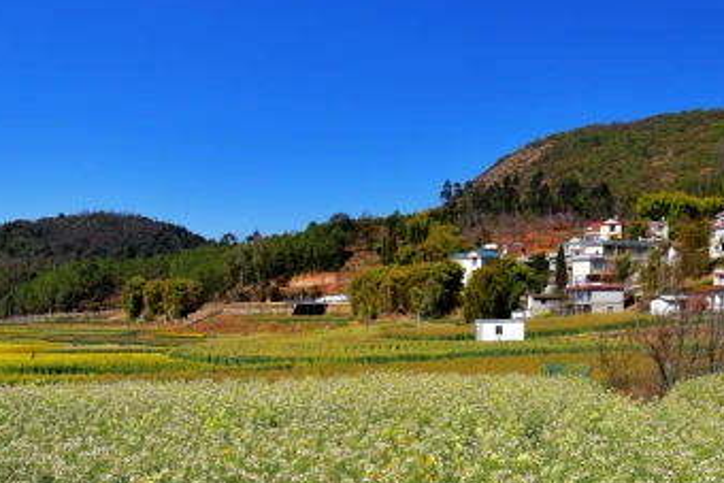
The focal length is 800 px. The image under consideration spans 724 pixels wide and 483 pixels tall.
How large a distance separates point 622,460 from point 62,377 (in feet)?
117

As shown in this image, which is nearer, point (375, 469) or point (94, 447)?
point (375, 469)

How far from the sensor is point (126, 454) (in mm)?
12163

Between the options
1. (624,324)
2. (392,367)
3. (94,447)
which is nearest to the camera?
(94,447)

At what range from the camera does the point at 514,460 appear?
411 inches

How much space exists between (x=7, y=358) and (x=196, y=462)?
50.4m

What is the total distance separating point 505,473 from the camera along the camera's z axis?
9.87 metres

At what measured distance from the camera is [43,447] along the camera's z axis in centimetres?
1318

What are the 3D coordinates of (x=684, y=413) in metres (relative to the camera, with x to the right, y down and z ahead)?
(6.44, 3.45, 15.11)

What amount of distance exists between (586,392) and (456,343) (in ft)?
120

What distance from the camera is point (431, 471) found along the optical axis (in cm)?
1011

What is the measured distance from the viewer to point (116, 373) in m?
42.5

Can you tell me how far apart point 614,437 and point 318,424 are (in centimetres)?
561

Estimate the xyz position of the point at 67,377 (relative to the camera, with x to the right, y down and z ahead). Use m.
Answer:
(-14.58, 7.02, 40.56)

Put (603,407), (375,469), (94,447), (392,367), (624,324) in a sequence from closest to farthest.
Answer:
(375,469), (94,447), (603,407), (392,367), (624,324)

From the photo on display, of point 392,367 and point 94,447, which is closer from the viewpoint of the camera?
point 94,447

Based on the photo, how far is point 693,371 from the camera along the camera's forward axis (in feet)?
96.8

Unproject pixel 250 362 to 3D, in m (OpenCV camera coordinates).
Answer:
(-6.64, 7.54, 48.27)

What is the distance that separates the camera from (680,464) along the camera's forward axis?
9780 mm

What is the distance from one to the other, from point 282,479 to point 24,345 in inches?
2735

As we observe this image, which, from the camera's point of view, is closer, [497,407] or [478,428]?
[478,428]

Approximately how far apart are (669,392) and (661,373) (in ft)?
16.7

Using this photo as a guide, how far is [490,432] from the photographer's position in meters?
12.9
